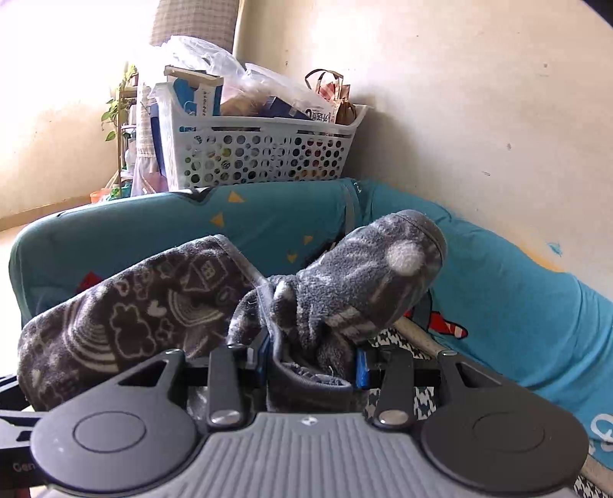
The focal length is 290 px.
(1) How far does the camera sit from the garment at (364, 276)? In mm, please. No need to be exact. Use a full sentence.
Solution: Along the camera's viewing axis, the garment at (364, 276) is 104 millimetres out.
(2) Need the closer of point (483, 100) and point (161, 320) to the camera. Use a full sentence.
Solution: Of the two, point (483, 100) and point (161, 320), the one nearest the camera is point (161, 320).
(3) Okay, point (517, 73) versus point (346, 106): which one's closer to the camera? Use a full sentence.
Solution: The nearer to the camera, of point (517, 73) and point (346, 106), is point (517, 73).
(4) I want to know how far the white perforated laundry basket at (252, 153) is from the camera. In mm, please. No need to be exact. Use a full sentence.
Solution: The range from the camera to the white perforated laundry basket at (252, 153) is 437 millimetres.
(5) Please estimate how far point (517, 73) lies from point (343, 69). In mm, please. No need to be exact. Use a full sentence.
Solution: The segment joining point (517, 73) and point (343, 69) has a length of 410 millimetres.
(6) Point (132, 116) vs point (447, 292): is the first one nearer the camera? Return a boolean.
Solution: false
